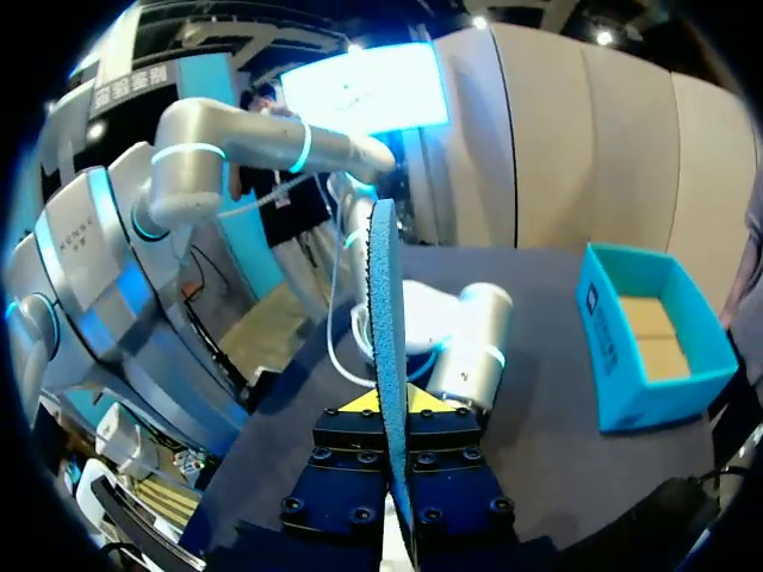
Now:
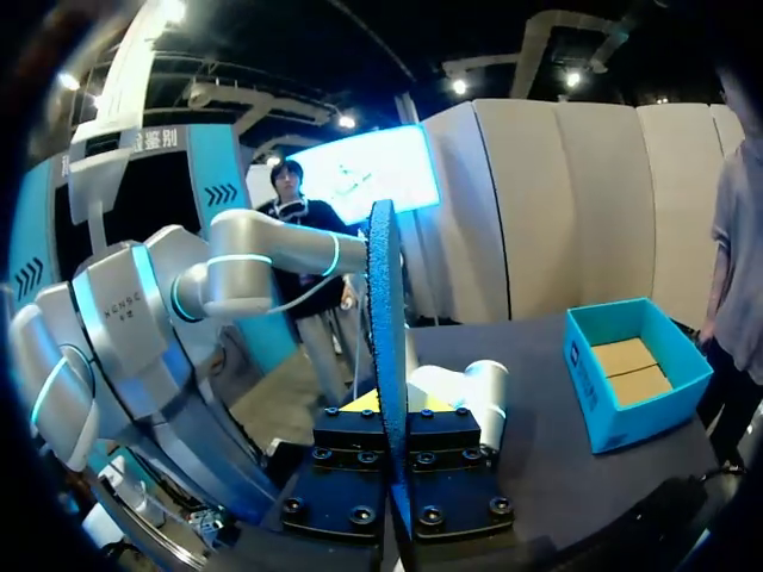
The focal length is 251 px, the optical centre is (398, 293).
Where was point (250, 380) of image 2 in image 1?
[240, 308]
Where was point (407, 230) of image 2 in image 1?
[411, 148]
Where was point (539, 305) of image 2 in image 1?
[546, 244]
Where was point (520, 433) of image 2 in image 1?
[518, 383]
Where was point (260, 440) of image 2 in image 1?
[246, 369]
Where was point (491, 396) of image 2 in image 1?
[489, 335]
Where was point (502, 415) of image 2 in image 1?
[500, 362]
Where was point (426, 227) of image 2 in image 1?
[432, 146]
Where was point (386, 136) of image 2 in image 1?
[394, 52]
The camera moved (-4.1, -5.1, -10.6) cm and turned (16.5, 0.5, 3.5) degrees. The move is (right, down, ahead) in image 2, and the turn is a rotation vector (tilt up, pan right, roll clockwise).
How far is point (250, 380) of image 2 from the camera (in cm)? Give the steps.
Same point in image 1: (240, 308)
Lens distortion: too large to triangulate
Estimated depth ≈ 211.8 cm
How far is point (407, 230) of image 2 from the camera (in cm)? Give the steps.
Same point in image 1: (411, 148)
Lens distortion: too large to triangulate
Estimated depth ≈ 217.0 cm
